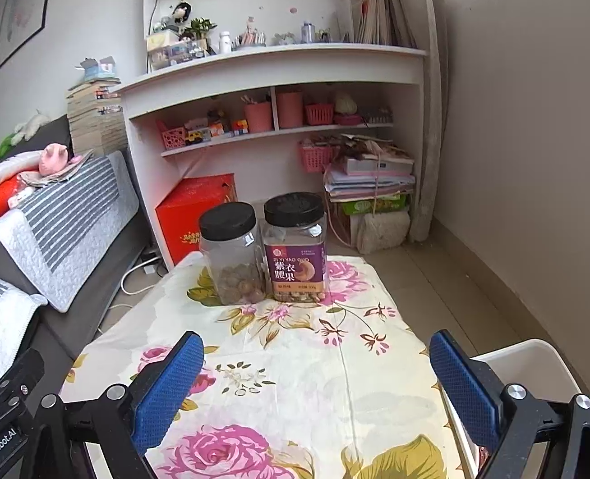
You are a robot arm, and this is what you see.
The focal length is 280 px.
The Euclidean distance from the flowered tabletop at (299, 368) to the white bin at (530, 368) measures 0.395 m.
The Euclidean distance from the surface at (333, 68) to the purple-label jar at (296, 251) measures 0.626 m.
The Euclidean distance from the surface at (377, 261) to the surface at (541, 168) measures 0.655 m.
